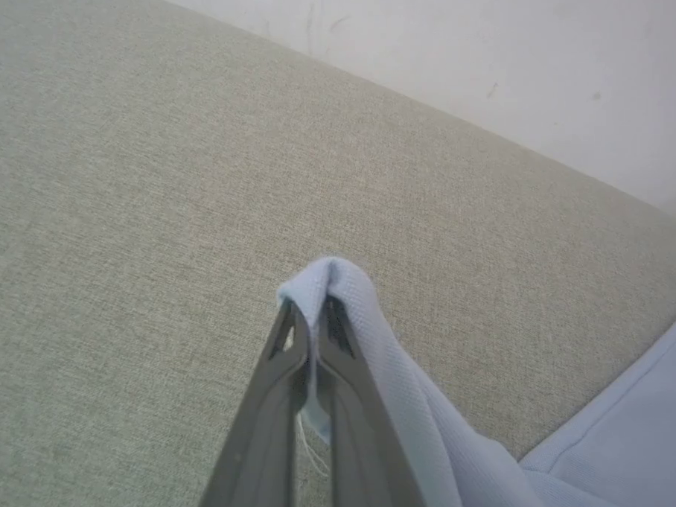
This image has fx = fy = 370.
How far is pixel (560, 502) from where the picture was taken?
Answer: Pixel (560, 502) sits about 16.7 centimeters away.
